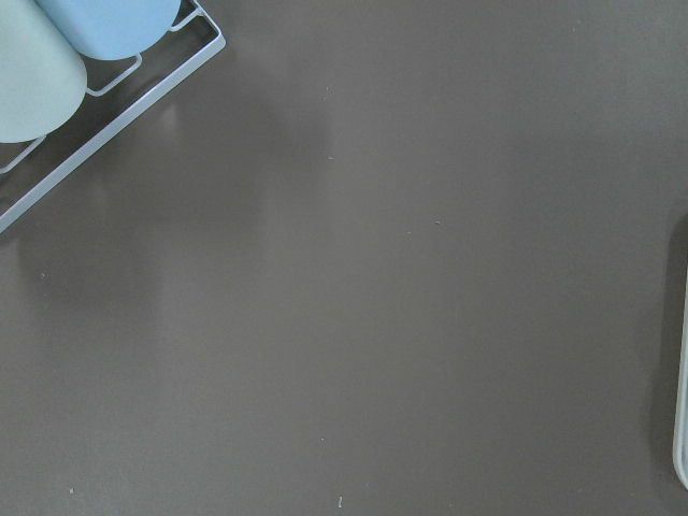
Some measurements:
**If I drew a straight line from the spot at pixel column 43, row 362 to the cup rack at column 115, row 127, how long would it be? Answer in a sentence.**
The distance is about 176 mm.

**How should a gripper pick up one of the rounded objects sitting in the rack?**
Grip its sides gently and lift it clear.

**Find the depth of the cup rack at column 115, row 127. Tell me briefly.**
Estimated at 361 mm.

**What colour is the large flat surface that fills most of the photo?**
The surface is grey.

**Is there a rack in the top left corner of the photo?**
Yes, there is.

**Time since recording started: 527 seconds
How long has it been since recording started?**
It has been 527 seconds since recording started.

